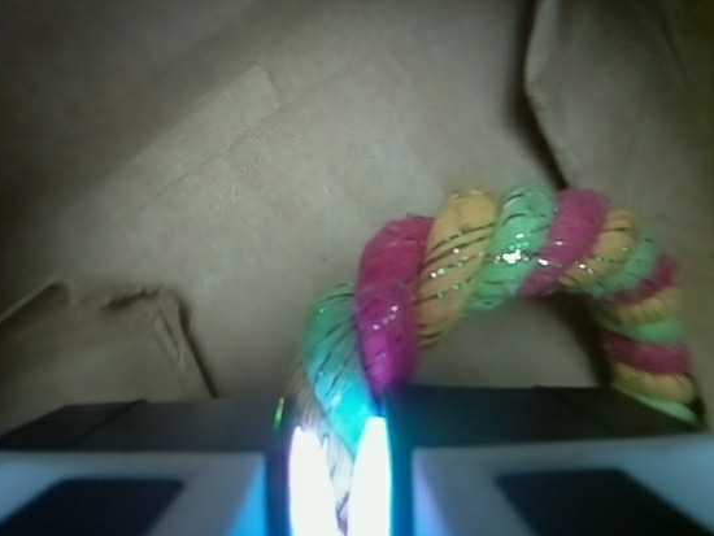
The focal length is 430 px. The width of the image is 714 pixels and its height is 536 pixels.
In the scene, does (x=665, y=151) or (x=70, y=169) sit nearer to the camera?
(x=70, y=169)

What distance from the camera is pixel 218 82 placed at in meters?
0.10

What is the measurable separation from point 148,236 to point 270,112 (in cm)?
4.1

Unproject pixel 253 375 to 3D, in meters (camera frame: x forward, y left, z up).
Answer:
(0.098, 0.024, -0.025)

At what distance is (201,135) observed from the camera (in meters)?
0.10

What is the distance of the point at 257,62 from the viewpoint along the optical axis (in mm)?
97

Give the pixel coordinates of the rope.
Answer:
(500, 262)

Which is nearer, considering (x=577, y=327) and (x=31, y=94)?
(x=31, y=94)

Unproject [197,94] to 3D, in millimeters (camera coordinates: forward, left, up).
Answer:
(94, 36, 40)

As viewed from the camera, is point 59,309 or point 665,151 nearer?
point 59,309

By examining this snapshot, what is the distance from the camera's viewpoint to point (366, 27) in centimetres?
10.3

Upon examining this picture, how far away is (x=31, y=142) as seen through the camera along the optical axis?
8.0 centimetres

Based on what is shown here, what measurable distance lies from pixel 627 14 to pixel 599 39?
0.49 inches

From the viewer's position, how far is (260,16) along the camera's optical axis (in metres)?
0.09

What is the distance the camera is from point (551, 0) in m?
0.09

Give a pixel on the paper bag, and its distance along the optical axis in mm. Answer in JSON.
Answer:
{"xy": [188, 153], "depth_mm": 95}

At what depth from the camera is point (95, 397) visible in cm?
8.9

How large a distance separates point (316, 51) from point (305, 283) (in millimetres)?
55

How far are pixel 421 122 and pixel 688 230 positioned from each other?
82 millimetres
